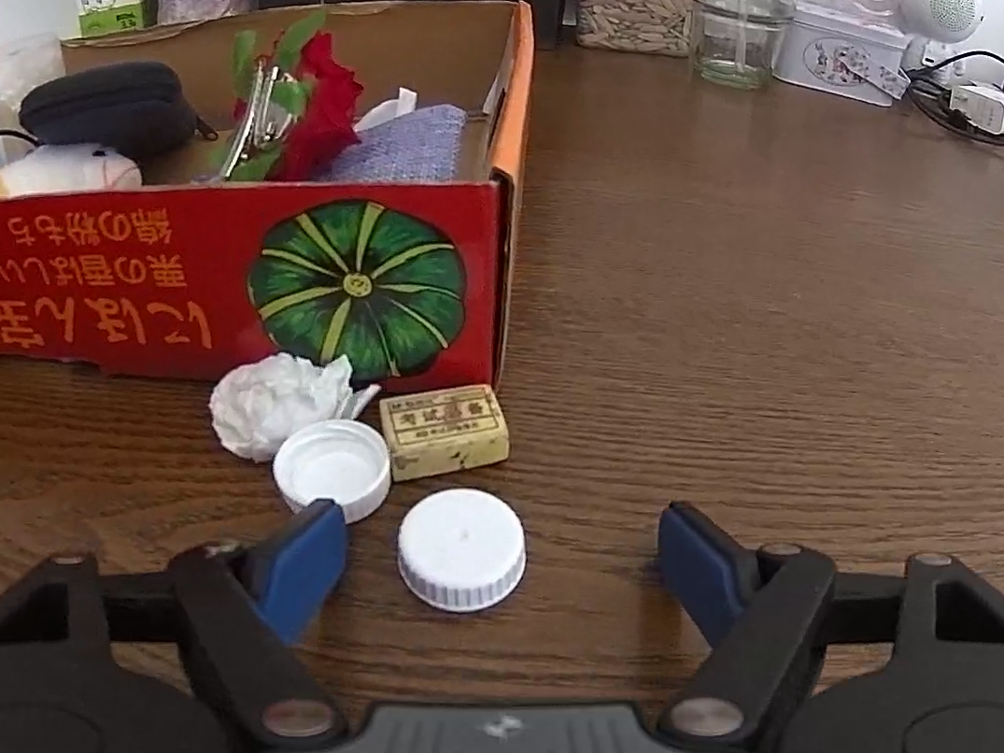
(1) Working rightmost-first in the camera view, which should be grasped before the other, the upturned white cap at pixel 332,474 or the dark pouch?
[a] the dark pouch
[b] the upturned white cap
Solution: b
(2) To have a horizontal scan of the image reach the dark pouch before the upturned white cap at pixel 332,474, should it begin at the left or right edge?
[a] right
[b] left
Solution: b
